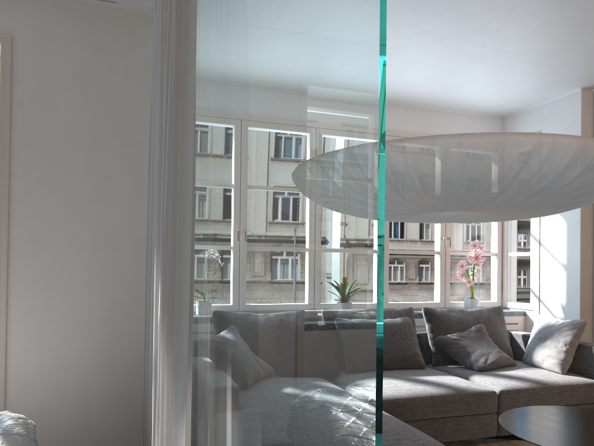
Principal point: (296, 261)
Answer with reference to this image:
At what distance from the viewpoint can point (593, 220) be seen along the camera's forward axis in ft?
14.7

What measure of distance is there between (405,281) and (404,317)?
4960 cm

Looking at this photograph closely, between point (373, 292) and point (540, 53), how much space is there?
3908mm

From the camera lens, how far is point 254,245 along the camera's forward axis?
1.10m

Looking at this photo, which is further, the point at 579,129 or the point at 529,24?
the point at 579,129

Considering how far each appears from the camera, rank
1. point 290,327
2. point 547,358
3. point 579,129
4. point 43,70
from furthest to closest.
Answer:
1. point 579,129
2. point 547,358
3. point 43,70
4. point 290,327

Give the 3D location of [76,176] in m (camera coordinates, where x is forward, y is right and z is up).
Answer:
(3.12, -1.34, 0.52)

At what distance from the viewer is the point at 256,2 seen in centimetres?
112

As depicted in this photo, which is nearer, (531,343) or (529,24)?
(529,24)

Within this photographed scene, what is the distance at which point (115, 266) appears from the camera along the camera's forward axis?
3185 mm

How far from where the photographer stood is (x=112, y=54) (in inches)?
126

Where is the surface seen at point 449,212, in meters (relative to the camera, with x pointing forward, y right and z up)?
(2.47, 0.73, 0.23)

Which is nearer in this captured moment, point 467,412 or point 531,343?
point 467,412

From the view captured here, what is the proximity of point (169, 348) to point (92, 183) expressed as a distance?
1943 millimetres

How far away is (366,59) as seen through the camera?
23.9 inches

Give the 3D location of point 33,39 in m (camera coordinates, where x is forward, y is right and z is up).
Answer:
(3.04, -1.56, 1.32)

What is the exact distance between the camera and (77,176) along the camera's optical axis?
10.2 feet

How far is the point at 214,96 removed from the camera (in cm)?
161

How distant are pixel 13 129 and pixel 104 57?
0.70 metres

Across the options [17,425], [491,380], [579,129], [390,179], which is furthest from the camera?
[579,129]

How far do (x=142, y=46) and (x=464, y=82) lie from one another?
2.63 metres

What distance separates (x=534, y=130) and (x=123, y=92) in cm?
379

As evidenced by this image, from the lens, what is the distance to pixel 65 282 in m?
3.09
